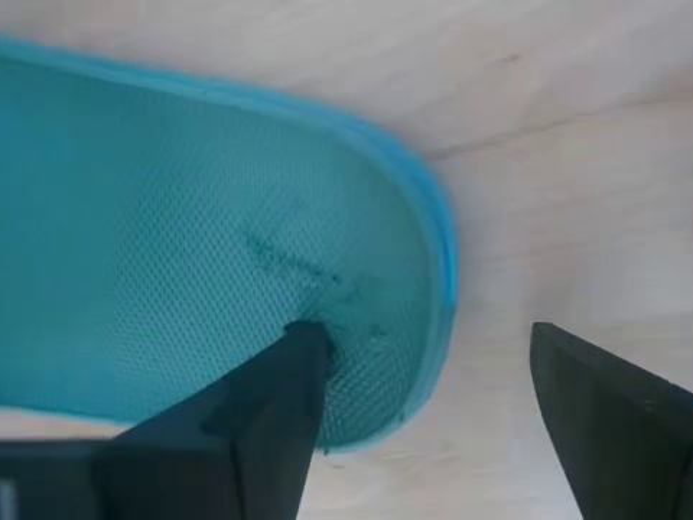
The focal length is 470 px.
[INFO] depth of the spot at pixel (620, 120): 9 centimeters.
[INFO] real distance the spot at pixel (620, 120) to the spot at pixel (459, 252): 4 centimeters.
[INFO] the spot at pixel (309, 72) depth estimate: 11 centimeters.
[INFO] measured depth of the spot at pixel (459, 252): 11 centimeters.
[INFO] the spot at pixel (650, 421) depth estimate: 6 centimeters.
[INFO] camera range to the spot at pixel (609, 304): 10 centimeters.
[INFO] sensor-to-spot at pixel (487, 36) distance: 10 centimeters.
[INFO] direct distance the spot at pixel (650, 421)–the spot at pixel (324, 75): 9 centimeters.
